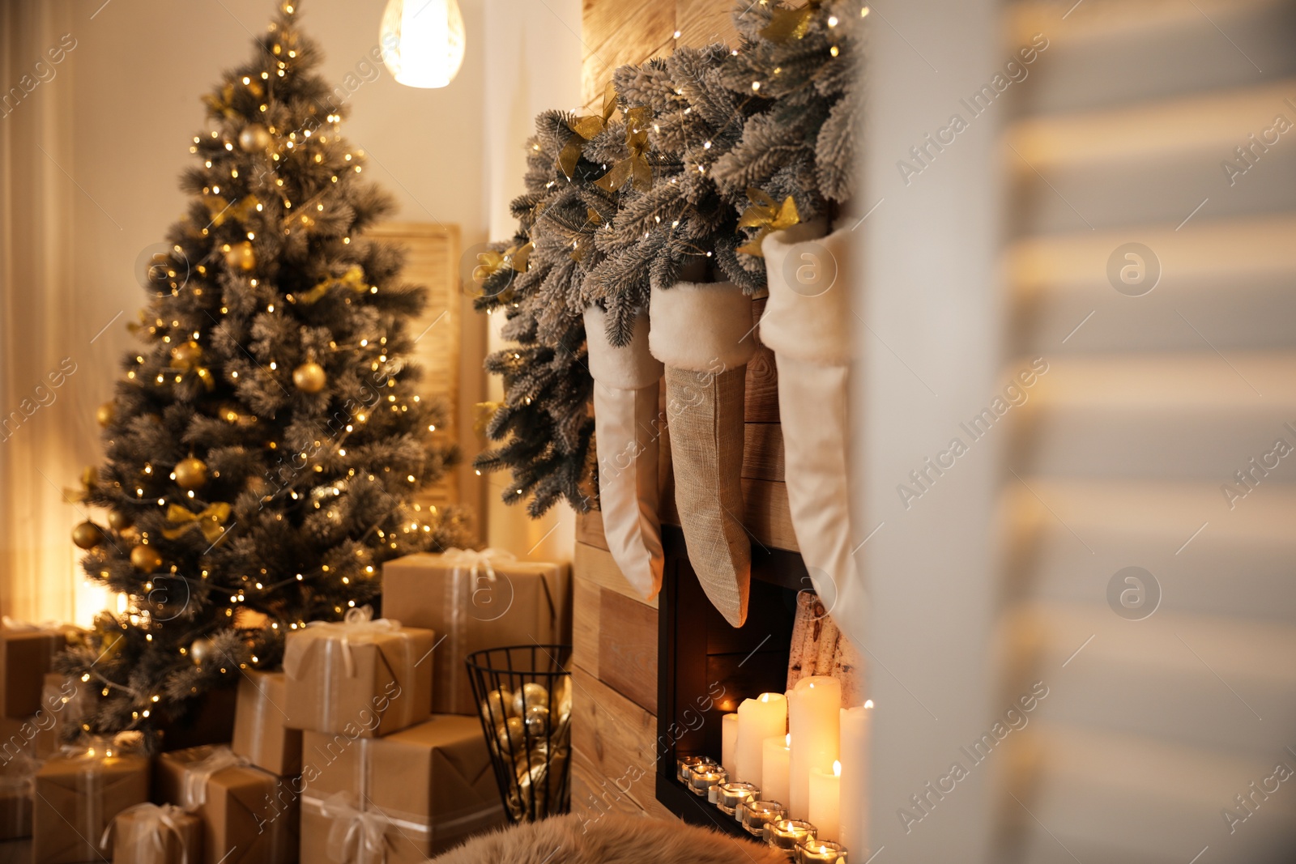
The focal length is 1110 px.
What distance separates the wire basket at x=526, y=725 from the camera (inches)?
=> The camera is 80.0 in from the wire basket at x=526, y=725.
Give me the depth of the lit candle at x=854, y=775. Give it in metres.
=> I'd say 1.186 m.
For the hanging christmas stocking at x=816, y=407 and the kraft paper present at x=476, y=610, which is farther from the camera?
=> My answer is the kraft paper present.
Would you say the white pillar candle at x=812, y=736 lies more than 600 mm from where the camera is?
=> yes
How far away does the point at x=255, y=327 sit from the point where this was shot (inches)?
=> Around 97.2 in.
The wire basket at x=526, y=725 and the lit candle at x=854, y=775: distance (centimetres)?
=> Looks like 96.9 cm.
